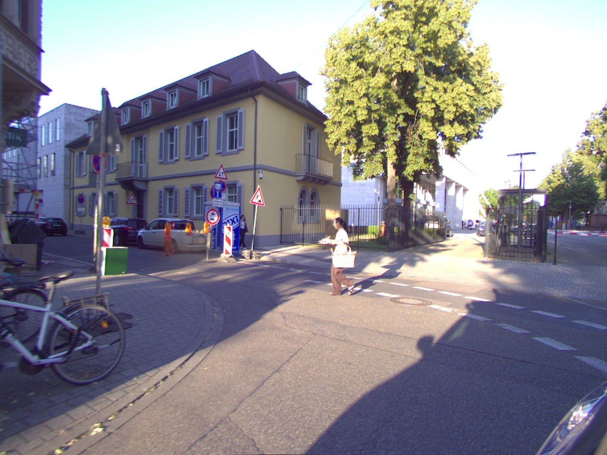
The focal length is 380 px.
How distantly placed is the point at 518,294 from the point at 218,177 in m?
13.6

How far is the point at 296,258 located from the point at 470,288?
703cm

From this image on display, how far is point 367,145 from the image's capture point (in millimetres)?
19296

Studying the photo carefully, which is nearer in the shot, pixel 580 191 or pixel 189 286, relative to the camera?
pixel 189 286

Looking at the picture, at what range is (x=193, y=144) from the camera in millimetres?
22706

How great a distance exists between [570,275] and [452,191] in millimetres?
58244

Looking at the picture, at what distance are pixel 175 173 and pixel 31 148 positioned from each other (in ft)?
32.1

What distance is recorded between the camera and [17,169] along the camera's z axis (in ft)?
52.3

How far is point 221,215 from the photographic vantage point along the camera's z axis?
14.0 metres

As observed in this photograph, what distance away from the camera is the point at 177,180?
23.6m

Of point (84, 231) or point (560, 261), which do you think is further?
point (84, 231)

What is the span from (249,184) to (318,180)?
624 cm

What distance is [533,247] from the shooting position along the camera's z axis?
1945 centimetres

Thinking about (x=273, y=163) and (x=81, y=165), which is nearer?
(x=273, y=163)

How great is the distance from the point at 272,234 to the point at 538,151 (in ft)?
44.6

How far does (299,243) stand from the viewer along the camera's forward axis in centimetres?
2083

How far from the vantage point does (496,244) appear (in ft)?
55.0

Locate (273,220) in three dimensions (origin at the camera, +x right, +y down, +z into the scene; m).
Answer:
(-1.66, -0.38, 20.18)

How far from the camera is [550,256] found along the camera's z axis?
51.4 ft

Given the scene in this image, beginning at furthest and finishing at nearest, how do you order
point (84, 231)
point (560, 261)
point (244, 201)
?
point (84, 231)
point (244, 201)
point (560, 261)

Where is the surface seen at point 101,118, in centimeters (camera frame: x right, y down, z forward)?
(-259, -135, 466)

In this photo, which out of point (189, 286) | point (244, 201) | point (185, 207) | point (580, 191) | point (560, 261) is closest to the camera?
point (189, 286)

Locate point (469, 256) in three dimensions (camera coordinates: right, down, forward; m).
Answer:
(6.68, 1.13, 15.69)
